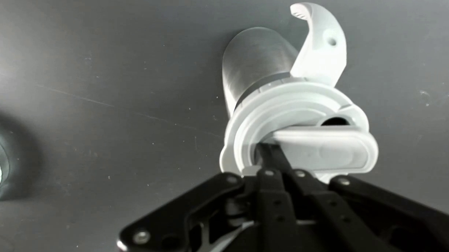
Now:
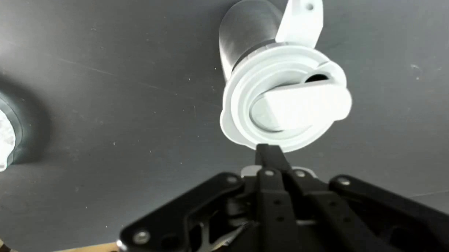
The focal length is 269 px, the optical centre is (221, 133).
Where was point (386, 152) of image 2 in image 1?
[398, 181]
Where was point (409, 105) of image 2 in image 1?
[420, 132]
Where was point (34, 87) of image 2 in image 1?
[23, 119]
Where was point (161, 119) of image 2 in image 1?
[160, 151]
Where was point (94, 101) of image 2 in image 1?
[88, 132]
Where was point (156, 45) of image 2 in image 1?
[155, 74]
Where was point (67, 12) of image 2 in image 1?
[60, 41]
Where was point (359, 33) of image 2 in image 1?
[367, 60]
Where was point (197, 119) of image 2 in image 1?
[198, 149]
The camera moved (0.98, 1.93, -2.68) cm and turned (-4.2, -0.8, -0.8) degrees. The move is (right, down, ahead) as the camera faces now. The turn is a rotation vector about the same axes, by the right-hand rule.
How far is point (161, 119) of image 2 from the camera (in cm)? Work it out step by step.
In image 1: (160, 151)
Lens distortion: small
Corrected for the turn = (160, 151) rotated by (4.2, 0.8, 0.8) degrees = (164, 130)
Shift in y = 130 - 119 = 11 px
Pixels from centre = 130 - 133 = -3 px
Depth = (focal length * move down - pixels from centre * move ahead) / shift = (269 * 1.93 - (-3) * (-2.68)) / 11 = (519.17 - 8.04) / 11 = 511.13 / 11 = 46.5 cm
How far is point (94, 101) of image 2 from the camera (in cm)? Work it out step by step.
In image 1: (88, 132)
Lens distortion: small
Corrected for the turn = (88, 132) rotated by (4.2, 0.8, 0.8) degrees = (92, 110)
Shift in y = 110 - 101 = 9 px, too small to triangulate
Depth by eye ~ 45.1 cm
